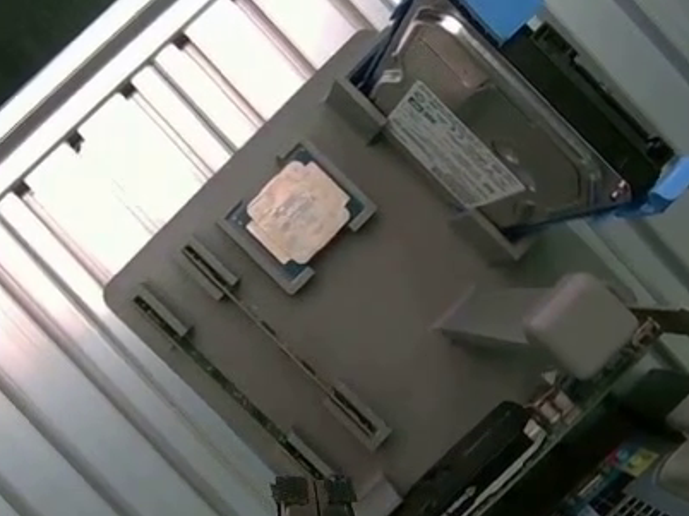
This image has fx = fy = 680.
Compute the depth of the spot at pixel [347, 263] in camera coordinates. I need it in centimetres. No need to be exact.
37
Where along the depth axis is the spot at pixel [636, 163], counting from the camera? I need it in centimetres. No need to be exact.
23
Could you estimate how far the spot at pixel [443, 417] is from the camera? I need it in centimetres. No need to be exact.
37
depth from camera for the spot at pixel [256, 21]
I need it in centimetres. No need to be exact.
38
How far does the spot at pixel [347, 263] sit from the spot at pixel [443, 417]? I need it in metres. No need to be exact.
0.10
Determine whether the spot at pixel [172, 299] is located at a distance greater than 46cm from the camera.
No
